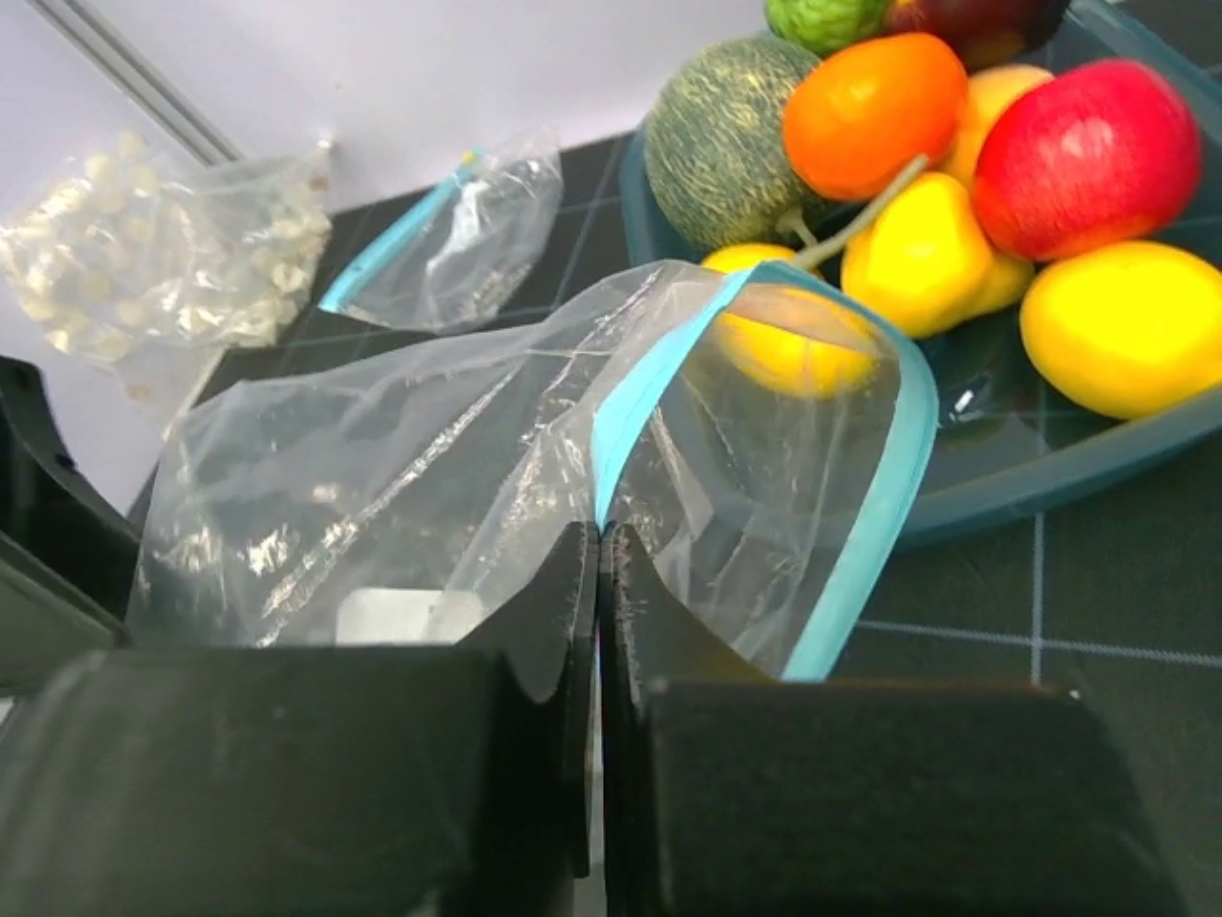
grip width for the orange fruit seen at (884, 104) (cm) = 5.7
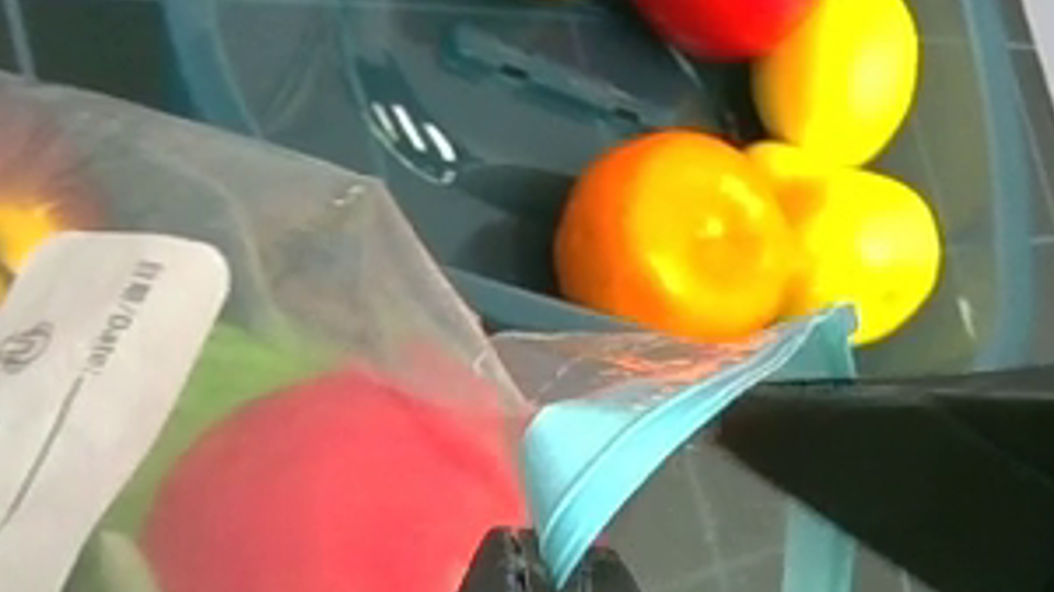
grip width for the yellow lemon seen at (835, 85) (cm) = 5.9
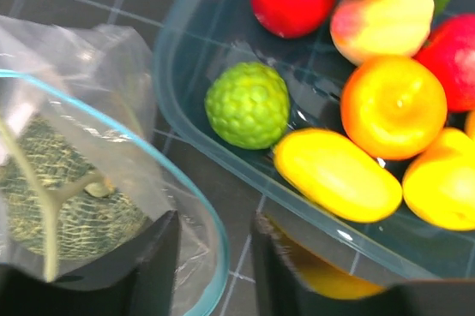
grip width for the green fruit (cm) = 7.3
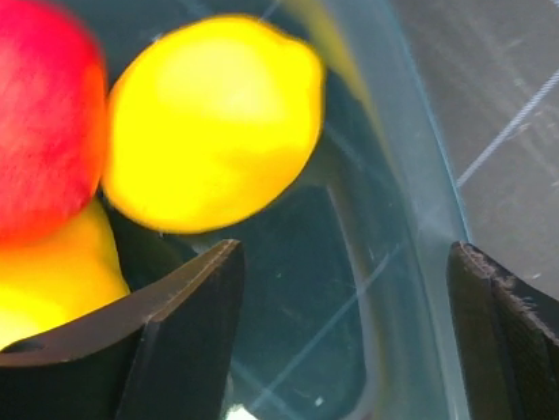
grip width for the lemon seen at (215, 109) (cm) = 6.9
